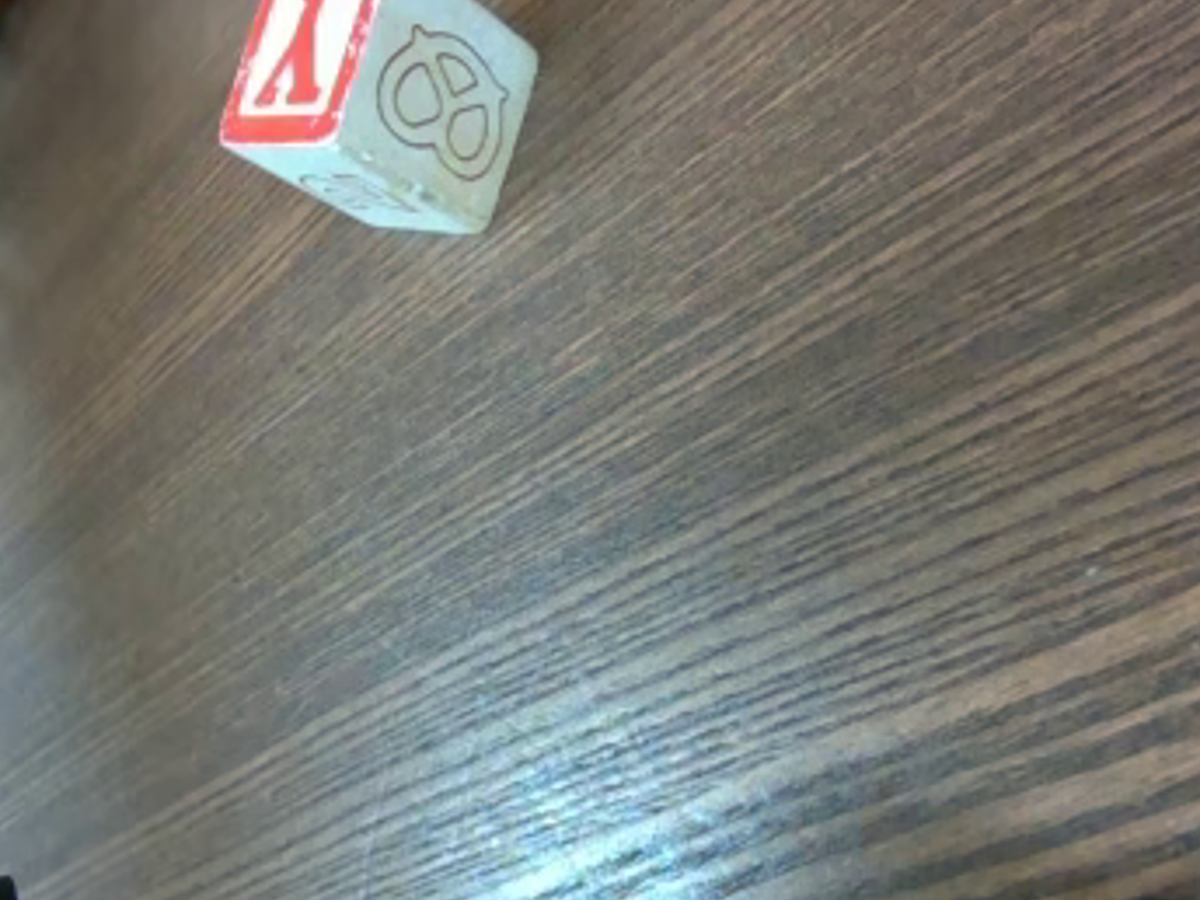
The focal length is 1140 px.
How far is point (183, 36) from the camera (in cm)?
24.8
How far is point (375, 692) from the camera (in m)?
0.166
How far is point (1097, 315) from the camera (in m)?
0.111
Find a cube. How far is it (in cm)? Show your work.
Location: (385, 75)
Opposite edges: (249, 37), (517, 127)
Apparent span = sqrt((517 - 249)^2 + (127 - 37)^2) = 283 px
Real span ≈ 4.1 cm
Distance = focal length * real span / apparent span = 1140 * 4.1 / 283 = 16.5 cm
